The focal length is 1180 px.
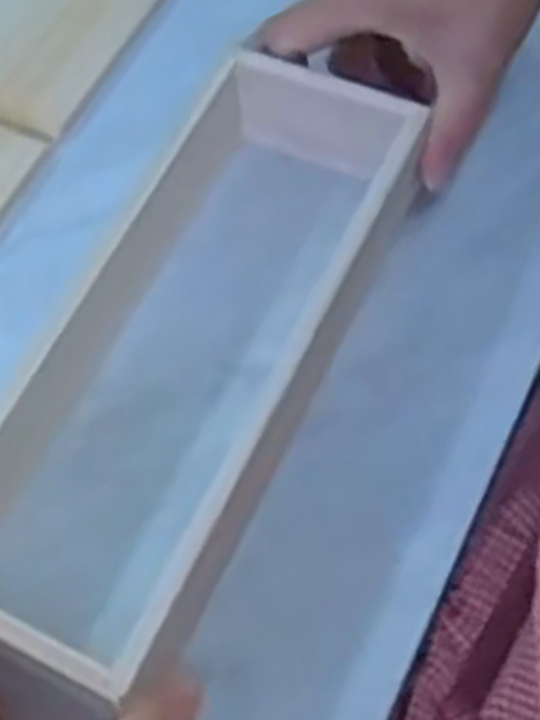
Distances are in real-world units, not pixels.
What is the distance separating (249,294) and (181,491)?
104mm

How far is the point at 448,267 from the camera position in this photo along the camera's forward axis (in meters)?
0.538

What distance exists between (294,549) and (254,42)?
23.6cm

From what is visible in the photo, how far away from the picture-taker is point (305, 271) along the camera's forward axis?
1.793 feet

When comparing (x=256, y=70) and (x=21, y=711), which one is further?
(x=256, y=70)

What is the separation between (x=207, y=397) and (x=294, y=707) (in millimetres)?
135

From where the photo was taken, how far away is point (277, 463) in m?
0.504

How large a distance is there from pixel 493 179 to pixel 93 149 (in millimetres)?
196

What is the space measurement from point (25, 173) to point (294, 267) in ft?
0.469

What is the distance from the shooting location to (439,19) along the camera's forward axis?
50.9cm

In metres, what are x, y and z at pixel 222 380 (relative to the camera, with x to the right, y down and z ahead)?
(-0.021, 0.009, 0.524)

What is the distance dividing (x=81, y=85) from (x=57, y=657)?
309 millimetres

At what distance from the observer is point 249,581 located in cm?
47.9

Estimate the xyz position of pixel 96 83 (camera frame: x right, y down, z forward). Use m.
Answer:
(-0.089, -0.143, 0.596)

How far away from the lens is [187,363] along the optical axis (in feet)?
1.737

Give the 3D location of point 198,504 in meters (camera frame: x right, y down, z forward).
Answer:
(-0.030, 0.059, 0.490)

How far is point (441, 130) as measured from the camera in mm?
527

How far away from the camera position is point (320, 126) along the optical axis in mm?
546

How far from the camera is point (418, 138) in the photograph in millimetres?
520
